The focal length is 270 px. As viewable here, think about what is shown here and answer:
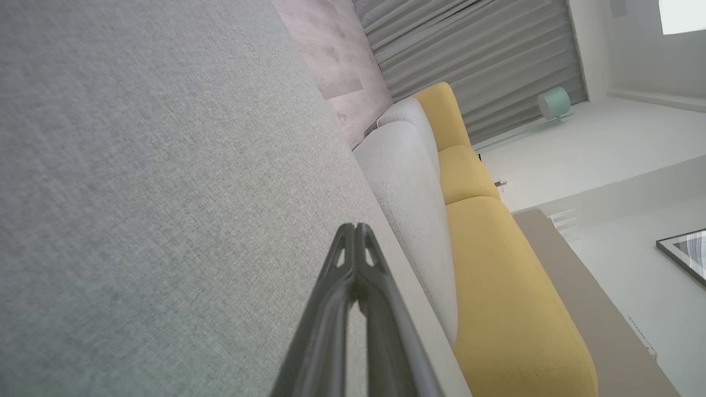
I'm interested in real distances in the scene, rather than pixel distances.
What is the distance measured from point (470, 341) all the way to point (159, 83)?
0.965 meters

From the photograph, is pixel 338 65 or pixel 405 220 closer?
pixel 405 220

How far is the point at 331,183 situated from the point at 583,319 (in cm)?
131.1

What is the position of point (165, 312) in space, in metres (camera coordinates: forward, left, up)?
(0.109, 0.077, -0.043)

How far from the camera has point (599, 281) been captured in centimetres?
142.6

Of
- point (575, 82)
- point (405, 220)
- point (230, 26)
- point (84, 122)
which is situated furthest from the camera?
point (575, 82)

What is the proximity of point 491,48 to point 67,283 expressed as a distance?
3.918 metres

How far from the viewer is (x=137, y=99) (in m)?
0.126

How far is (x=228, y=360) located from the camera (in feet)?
0.409

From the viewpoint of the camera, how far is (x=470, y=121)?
3.447 meters

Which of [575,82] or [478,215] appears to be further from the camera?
[575,82]

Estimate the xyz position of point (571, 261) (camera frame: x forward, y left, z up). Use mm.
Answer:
(1311, -1094, -258)

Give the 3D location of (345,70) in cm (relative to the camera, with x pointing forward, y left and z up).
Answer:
(190.2, 5.1, 99.6)

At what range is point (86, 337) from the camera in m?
0.085

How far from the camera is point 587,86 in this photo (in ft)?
9.800

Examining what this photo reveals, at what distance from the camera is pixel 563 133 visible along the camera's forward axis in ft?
8.610

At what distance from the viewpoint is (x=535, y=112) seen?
3253 mm

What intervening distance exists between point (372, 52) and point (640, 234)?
3.086 metres

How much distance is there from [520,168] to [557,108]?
96.0 cm

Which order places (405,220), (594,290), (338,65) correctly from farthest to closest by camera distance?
(338,65) > (594,290) > (405,220)

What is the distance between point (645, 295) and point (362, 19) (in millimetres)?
3587

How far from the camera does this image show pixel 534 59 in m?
3.011

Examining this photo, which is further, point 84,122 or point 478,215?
point 478,215
